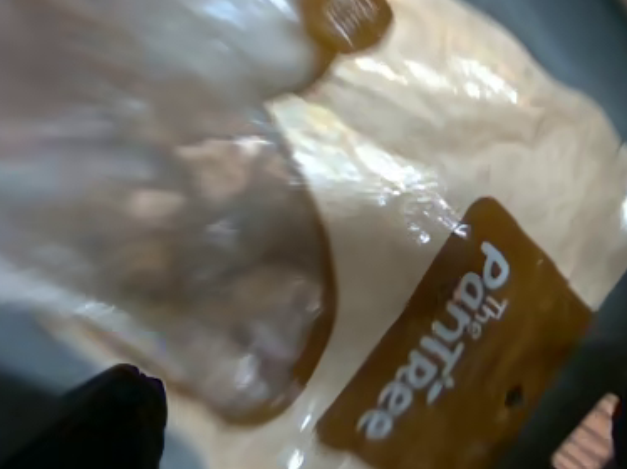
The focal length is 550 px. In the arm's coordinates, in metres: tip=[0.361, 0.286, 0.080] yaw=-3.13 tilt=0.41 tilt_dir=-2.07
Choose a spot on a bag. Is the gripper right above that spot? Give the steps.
Bag: at (517, 190)
Going straight down, the gripper lands at: (353, 347)
Offset right in the image ≈ 0.042 m
Offset up in the image ≈ 0.034 m
Image right, in the arm's axes = (cos(yaw), sin(yaw)) = (cos(-3.13), sin(-3.13)) = (-1.000, -0.012)
Image up, in the arm's axes = (-sin(yaw), cos(yaw)) = (0.012, -1.000)
Move = offset right * image right + offset up * image up = 0.042 * (-1.000, -0.012) + 0.034 * (0.012, -1.000) = (-0.042, -0.035) m
Goal = tip + move = (0.361, 0.286) + (-0.042, -0.035) = (0.319, 0.251) m
Distance to move = sqrt((-0.042)^2 + (-0.035)^2) = 0.055 m
Lined up (within 0.02 m)? 0.055 >= 0.02, so no
